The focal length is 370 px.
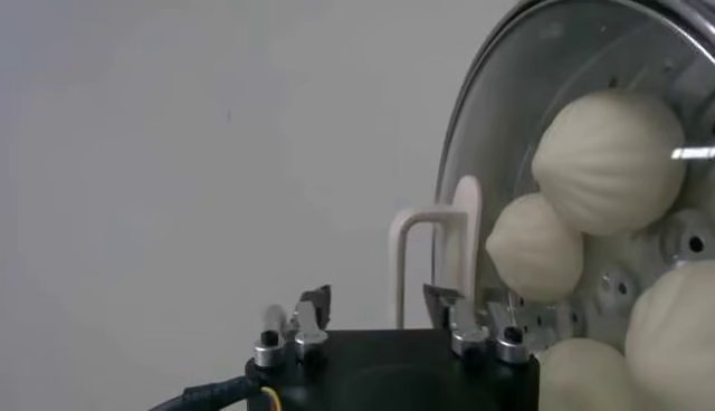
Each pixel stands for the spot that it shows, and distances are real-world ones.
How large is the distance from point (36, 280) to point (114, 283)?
0.099m

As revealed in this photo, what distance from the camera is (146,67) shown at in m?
0.461

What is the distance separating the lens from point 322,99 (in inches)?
18.89

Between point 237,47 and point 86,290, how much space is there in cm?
38.2

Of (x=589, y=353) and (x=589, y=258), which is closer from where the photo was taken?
(x=589, y=353)

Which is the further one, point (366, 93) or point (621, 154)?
point (366, 93)

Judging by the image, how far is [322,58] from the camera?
474 mm

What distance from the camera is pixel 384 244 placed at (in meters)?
0.508

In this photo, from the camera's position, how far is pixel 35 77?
451mm

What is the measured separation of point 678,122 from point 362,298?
0.408 metres

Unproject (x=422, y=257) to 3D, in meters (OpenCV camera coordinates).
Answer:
(0.087, 0.068, 0.514)

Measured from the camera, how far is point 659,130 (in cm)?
17.1

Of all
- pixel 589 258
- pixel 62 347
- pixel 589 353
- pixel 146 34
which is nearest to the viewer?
pixel 589 353

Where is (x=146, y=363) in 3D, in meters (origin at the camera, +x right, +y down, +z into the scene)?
(-0.301, 0.217, 0.511)

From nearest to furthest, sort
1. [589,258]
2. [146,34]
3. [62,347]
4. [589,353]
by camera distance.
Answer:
[589,353] < [589,258] < [146,34] < [62,347]

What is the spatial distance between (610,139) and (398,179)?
332 millimetres

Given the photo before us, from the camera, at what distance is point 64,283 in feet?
1.597

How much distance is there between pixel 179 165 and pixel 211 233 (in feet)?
0.323

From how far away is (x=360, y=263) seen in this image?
0.510m

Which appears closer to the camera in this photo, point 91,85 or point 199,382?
point 91,85

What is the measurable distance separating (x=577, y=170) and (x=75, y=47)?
0.564m

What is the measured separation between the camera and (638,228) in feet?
0.634

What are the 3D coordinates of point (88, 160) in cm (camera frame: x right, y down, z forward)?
(-35.1, -6.3, 46.9)
